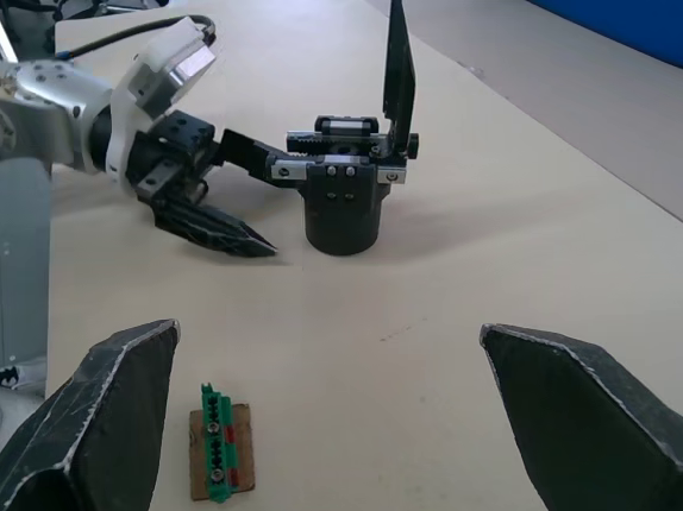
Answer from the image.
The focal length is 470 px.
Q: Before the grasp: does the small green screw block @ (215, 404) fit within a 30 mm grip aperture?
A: Yes
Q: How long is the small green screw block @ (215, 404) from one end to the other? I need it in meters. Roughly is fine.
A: Approximately 0.04 m
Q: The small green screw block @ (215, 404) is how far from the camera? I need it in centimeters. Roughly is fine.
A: Approximately 20 cm
